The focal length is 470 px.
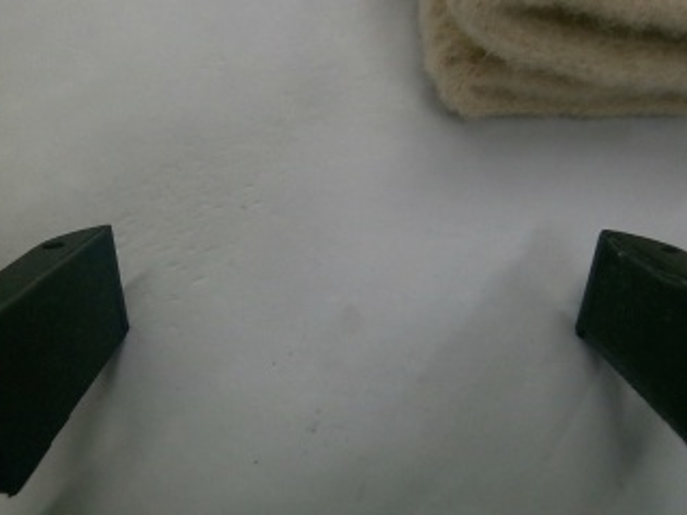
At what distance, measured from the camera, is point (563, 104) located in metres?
0.116

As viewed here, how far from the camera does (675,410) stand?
6.8 centimetres

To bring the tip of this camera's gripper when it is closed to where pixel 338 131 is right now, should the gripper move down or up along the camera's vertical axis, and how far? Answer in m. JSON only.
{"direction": "up", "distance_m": 0.034}

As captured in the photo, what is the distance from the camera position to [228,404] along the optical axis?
9.0cm

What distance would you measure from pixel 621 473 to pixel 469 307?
0.041 metres

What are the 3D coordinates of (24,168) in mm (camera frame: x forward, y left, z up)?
(108, 77, 21)

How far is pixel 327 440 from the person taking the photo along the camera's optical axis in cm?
8.8

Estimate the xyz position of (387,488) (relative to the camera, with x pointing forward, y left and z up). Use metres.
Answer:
(0.085, -0.008, -0.042)

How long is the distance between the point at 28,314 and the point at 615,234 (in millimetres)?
89

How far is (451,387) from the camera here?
0.307 feet

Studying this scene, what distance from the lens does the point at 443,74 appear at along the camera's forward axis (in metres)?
0.113

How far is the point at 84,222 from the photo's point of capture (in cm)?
10.3

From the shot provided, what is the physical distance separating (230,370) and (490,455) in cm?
5.3

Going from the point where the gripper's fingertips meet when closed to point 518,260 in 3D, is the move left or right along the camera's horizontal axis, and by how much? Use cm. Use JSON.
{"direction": "right", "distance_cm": 3.4}

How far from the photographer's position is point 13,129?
11.2cm

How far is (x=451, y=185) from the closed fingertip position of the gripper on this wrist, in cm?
2.9

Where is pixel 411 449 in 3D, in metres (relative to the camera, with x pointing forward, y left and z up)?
(0.088, -0.013, -0.036)

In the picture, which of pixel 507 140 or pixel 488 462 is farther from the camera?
pixel 507 140

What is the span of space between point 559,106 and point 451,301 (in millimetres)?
58

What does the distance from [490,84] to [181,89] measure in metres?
0.077

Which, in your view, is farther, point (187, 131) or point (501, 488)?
point (187, 131)

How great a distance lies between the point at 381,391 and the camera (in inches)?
3.64

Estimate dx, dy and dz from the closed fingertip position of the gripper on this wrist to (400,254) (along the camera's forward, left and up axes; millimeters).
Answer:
(-7, -8, 3)

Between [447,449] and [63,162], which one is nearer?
[447,449]
